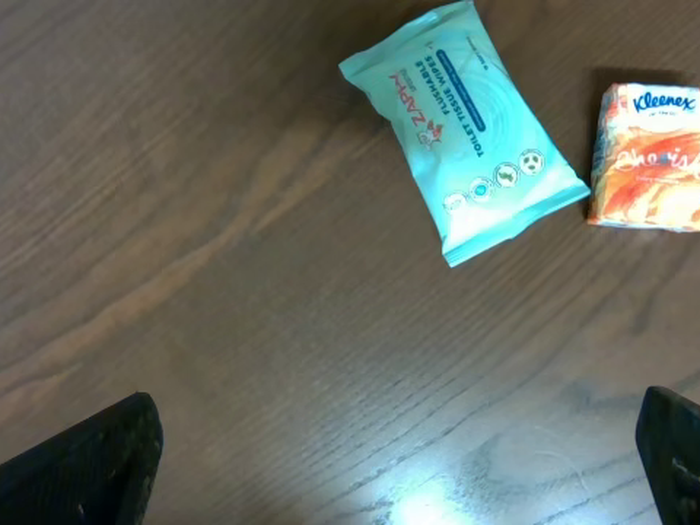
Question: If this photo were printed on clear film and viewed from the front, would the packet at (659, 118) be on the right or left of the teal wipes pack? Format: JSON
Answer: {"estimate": "right"}

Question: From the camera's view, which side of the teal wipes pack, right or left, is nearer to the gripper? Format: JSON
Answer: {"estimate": "left"}

